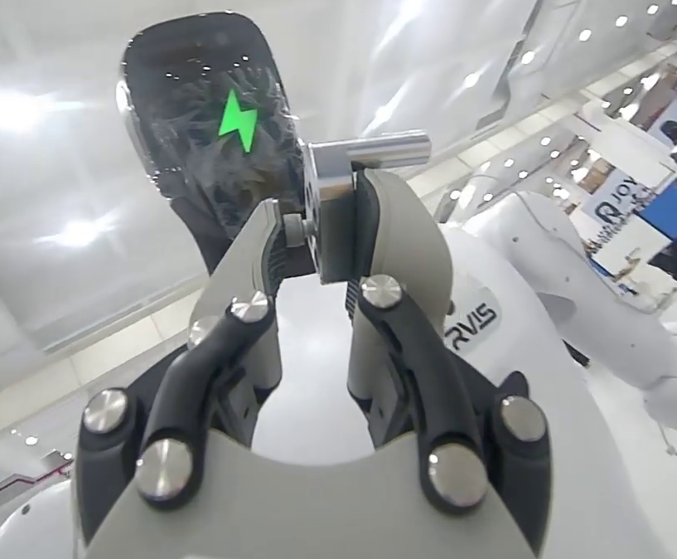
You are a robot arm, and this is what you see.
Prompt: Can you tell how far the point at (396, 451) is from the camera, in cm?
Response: About 6.9 centimeters.

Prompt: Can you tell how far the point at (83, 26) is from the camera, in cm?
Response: About 283.1 centimeters.

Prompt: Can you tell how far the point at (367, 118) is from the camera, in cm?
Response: About 505.4 centimeters.

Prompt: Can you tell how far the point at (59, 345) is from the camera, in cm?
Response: About 492.8 centimeters.

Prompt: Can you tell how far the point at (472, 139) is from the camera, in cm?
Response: About 655.3 centimeters.

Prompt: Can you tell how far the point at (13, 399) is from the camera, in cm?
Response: About 439.4 centimeters.

